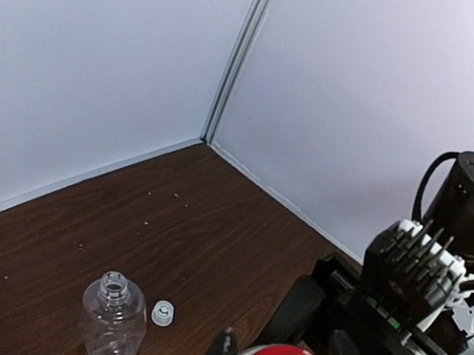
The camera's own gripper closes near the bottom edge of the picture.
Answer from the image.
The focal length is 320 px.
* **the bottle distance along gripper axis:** 13 cm
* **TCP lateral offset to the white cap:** Left by 17 cm
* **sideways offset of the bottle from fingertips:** Left by 17 cm
